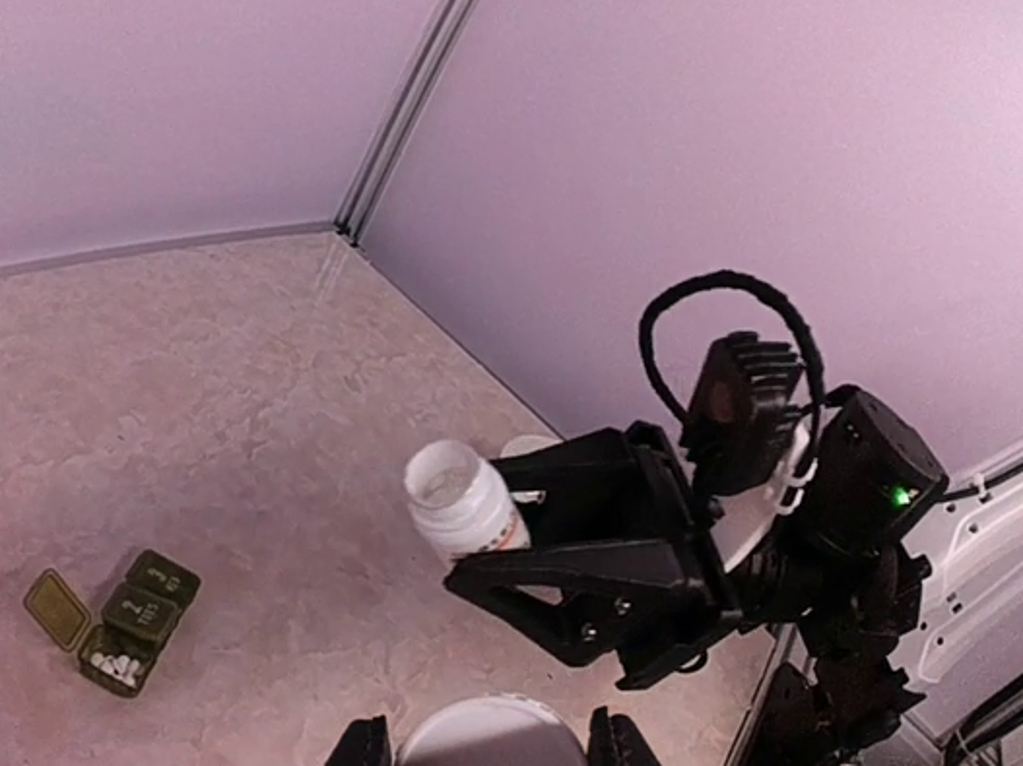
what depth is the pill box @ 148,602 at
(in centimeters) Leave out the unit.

34.3

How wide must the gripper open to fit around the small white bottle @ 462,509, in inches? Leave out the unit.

1.2

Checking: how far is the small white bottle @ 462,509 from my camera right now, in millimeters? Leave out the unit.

212

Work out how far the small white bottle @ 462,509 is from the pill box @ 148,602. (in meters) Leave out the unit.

0.235

